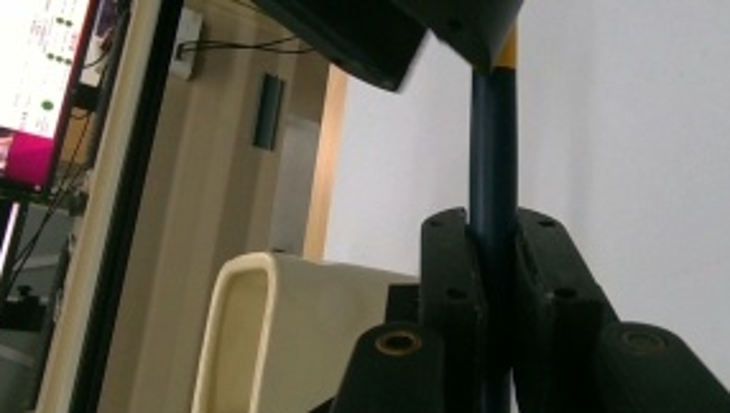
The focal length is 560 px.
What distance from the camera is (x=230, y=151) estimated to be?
4.880 feet

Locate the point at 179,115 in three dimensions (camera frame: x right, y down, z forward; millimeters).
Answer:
(-446, -220, 1425)

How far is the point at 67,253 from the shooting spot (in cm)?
145.7

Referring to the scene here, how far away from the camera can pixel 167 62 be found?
43.66 inches

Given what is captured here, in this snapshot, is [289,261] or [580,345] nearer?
[580,345]

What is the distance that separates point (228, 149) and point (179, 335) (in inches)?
18.78

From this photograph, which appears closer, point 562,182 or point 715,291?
point 715,291

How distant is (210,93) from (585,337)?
1490mm

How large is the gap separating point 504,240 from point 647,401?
0.041m

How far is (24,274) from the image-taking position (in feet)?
6.187

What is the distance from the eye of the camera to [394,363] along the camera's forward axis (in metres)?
0.068

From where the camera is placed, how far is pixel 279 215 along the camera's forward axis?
7.633 feet

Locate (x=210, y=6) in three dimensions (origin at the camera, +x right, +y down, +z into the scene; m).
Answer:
(-0.391, -0.515, 1.496)

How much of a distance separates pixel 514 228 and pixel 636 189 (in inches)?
5.05

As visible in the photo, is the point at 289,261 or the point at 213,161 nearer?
the point at 289,261

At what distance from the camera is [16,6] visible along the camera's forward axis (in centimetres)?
156.5

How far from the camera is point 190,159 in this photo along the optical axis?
56.17 inches

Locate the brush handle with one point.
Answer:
(493, 340)
